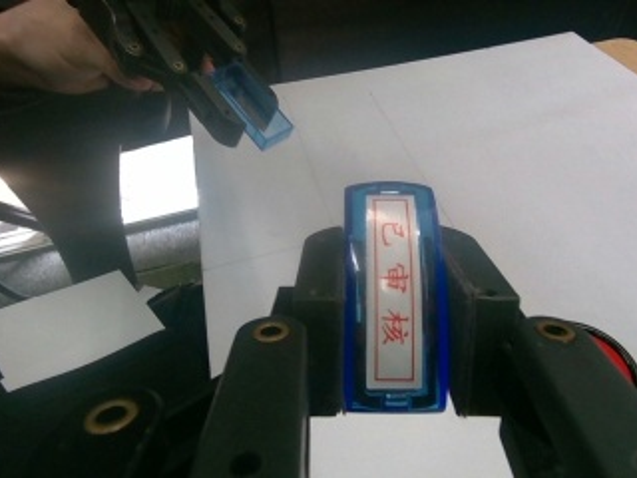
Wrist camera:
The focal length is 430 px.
Q: In this picture, how far from the camera is the blue stamp located at (393, 293)?
A: Around 87 millimetres
Q: In this picture, how far from the camera is pixel (14, 46)?
A: Around 282 millimetres
Q: In this picture, how far from the camera is pixel (323, 84)?
A: Around 501 millimetres
